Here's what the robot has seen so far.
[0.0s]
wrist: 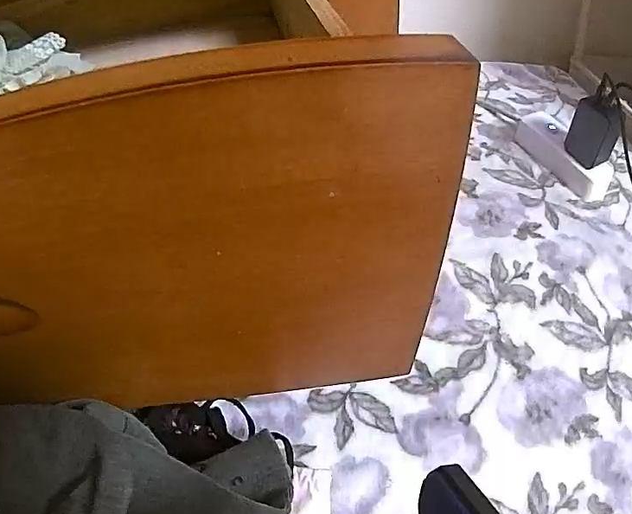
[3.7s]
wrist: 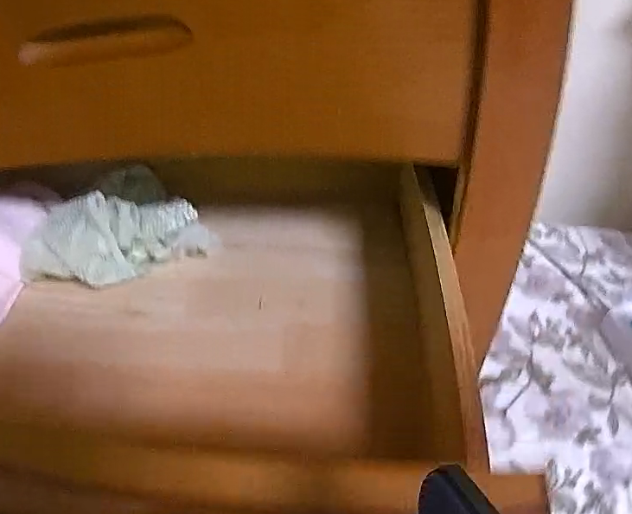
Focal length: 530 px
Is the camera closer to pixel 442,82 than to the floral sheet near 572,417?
Yes
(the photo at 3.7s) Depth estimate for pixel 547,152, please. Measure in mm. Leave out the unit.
272
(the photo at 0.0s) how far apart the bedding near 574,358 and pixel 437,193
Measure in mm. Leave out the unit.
298
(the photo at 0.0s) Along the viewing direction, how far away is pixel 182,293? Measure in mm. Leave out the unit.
170
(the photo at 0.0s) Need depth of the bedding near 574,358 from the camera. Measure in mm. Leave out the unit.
382
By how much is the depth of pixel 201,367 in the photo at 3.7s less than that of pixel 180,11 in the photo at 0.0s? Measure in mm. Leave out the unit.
78
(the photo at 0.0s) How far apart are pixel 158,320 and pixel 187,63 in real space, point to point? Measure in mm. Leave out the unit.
92
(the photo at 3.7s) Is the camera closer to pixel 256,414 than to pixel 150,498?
No
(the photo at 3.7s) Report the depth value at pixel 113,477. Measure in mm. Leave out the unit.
147
